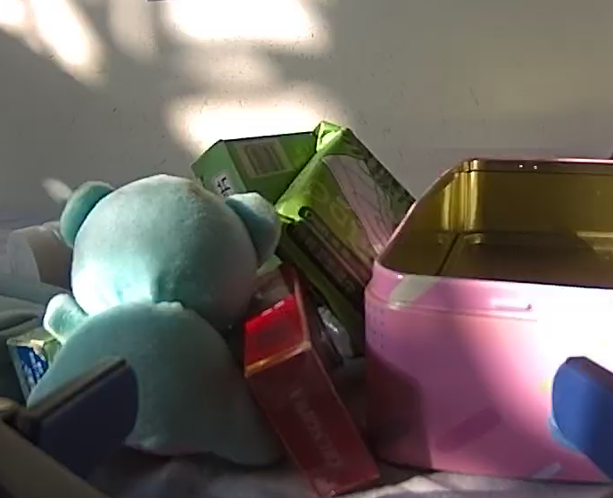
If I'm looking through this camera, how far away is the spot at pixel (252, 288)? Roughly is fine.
24cm

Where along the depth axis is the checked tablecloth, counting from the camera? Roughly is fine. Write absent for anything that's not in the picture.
absent

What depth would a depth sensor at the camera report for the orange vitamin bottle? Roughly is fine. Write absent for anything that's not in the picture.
absent

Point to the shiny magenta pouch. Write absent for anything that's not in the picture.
absent

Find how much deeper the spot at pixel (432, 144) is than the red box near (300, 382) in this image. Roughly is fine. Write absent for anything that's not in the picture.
32cm

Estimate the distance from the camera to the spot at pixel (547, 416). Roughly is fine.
20cm

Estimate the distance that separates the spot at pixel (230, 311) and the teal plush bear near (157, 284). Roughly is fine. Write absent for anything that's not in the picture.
3cm

